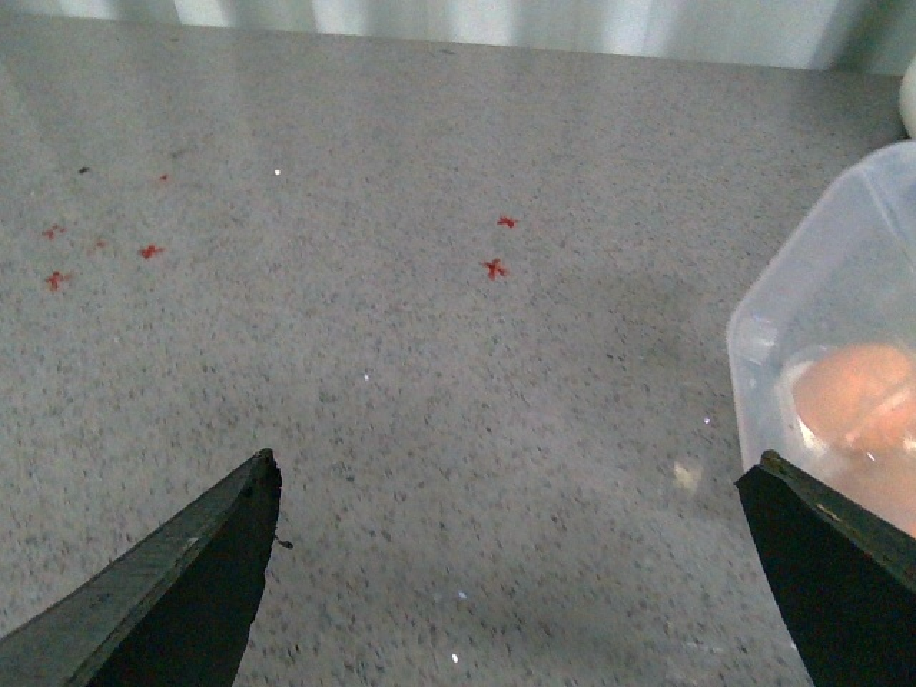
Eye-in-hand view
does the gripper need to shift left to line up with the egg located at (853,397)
no

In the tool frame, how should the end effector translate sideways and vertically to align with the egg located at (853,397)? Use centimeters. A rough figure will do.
It's 13 cm right and 5 cm down in the gripper's frame.

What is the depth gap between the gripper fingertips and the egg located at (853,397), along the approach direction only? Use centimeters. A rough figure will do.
Looks like 9 cm.

